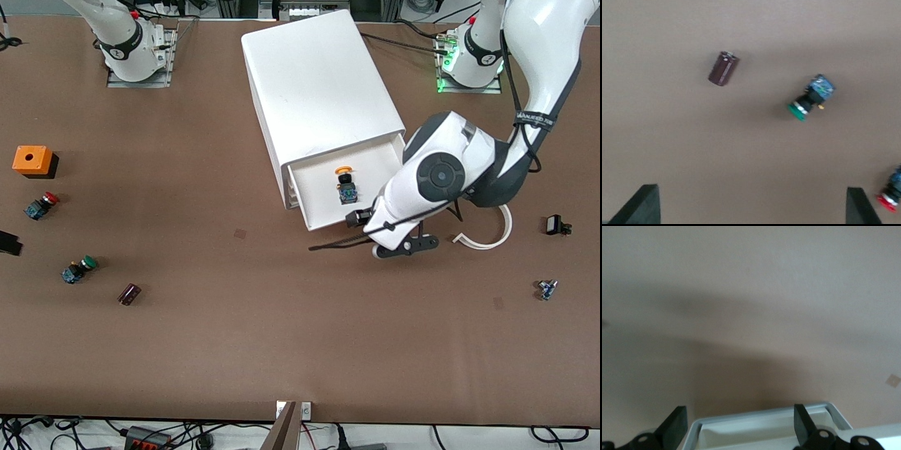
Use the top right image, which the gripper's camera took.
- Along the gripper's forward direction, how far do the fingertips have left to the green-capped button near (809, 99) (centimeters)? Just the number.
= 35
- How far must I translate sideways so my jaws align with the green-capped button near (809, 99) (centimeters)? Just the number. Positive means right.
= +7
